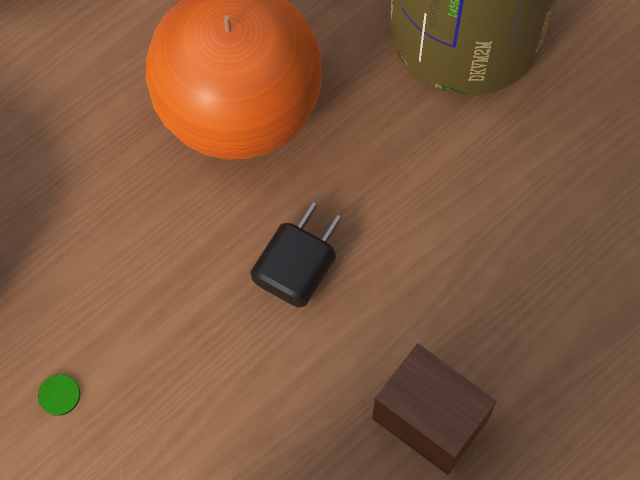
Depth to the block at column 432, row 408, please.
Answer: Close to 55.0 cm.
Looking at this photo, what's the depth of the charger at column 295, row 261?
Answer: Approximately 59.5 cm.
Let me know the depth of the coin at column 59, row 394.
Answer: Close to 58.8 cm.
If I'm looking through this camera, how far away is pixel column 157, row 94?
Answer: The camera is 58.8 cm from pixel column 157, row 94.
